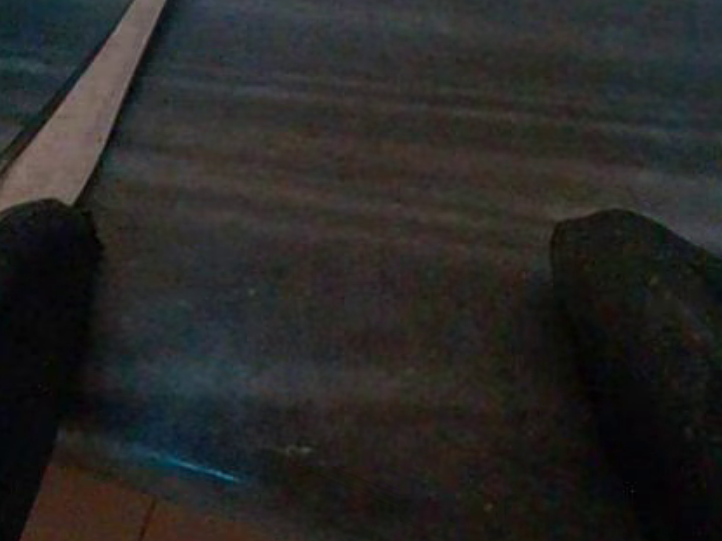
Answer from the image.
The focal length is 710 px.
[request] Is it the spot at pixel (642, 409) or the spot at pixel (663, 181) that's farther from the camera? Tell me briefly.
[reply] Probably the spot at pixel (663, 181).
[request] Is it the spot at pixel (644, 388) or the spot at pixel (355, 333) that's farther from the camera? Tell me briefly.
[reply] Probably the spot at pixel (355, 333).
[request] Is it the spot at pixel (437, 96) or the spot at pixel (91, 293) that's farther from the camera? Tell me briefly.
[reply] Probably the spot at pixel (437, 96).
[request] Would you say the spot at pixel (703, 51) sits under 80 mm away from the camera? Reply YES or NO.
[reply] NO
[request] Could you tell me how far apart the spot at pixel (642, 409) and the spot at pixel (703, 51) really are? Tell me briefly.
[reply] Around 103 mm.
